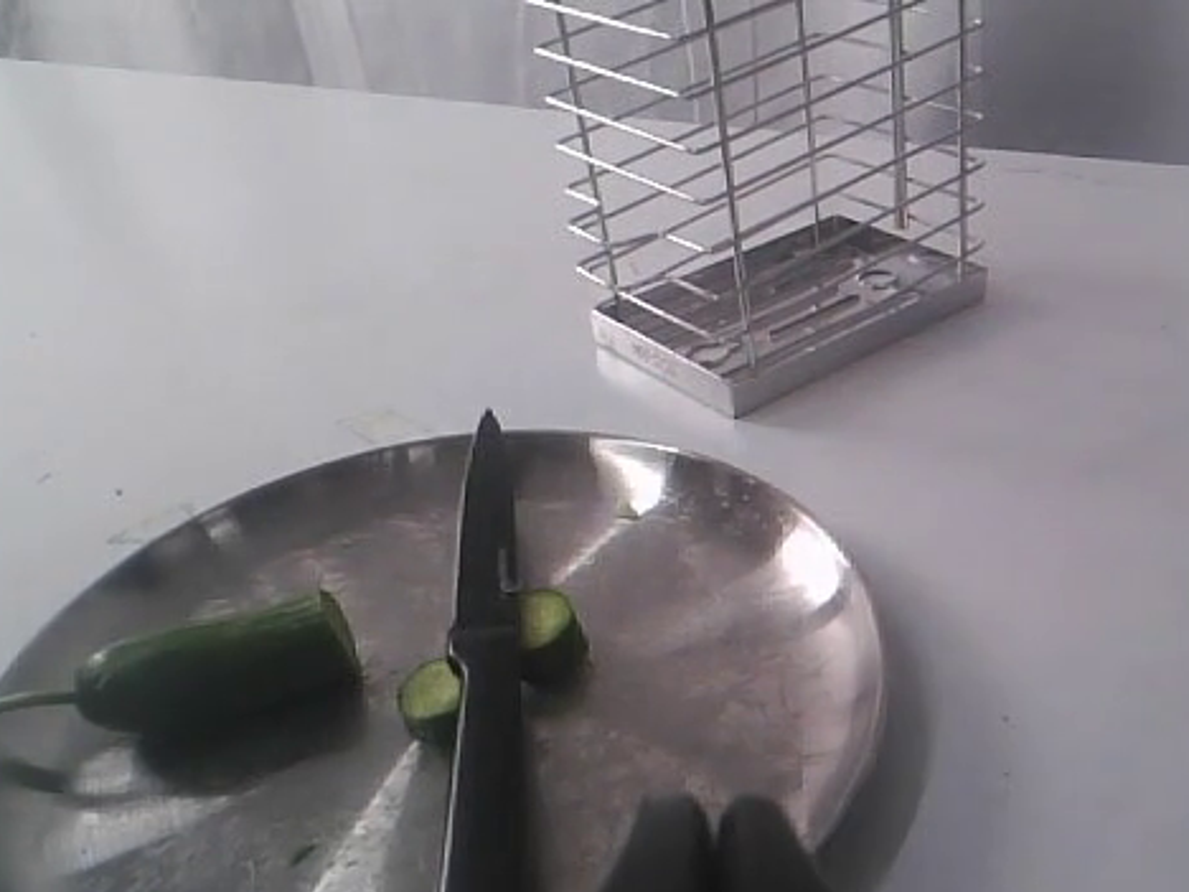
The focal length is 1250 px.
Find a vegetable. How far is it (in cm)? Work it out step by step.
Pixel: (199, 674)
Opposite edges: (148, 633), (173, 734)
Size in pixels = √((173 - 148)² + (734 - 633)²) = 104 px
True size ≈ 3.0 cm
Depth = focal length · true size / size in pixels = 1250 · 3.0 / 104 = 36.1 cm
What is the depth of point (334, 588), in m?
0.421
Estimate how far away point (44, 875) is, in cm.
32.1
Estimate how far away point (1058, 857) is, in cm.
31.5
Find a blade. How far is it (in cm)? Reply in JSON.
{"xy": [486, 547], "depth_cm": 39.6}
